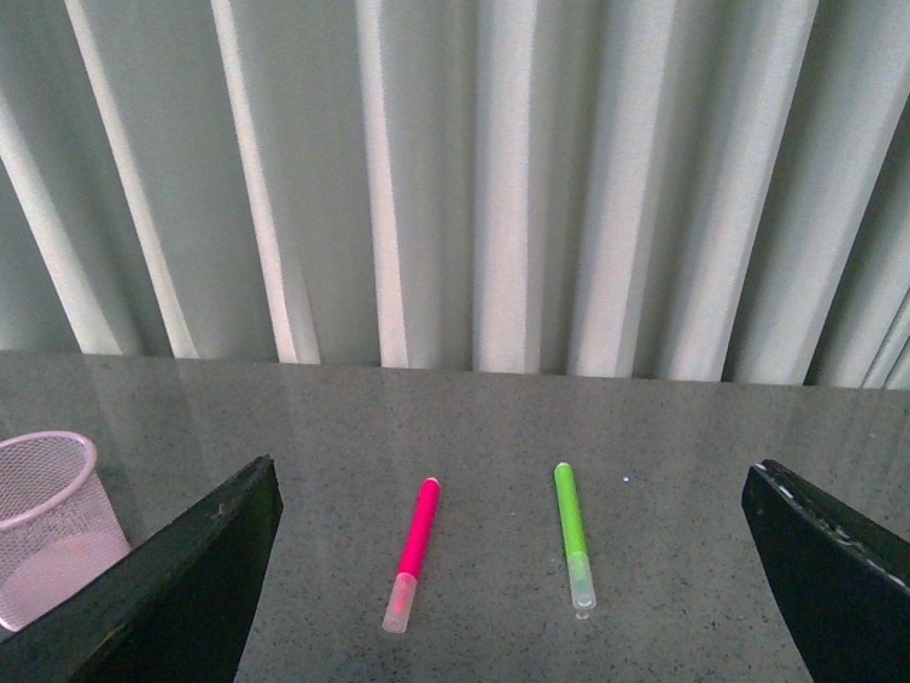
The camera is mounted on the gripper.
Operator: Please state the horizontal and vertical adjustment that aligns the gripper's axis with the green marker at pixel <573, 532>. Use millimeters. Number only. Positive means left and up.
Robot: (-79, -261)
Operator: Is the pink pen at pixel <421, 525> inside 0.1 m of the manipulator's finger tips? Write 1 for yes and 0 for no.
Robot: 0
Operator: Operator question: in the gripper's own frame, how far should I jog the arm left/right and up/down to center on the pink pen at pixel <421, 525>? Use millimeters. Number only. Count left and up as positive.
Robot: (35, -261)
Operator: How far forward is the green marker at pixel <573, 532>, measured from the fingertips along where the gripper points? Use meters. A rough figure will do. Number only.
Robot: 0.22
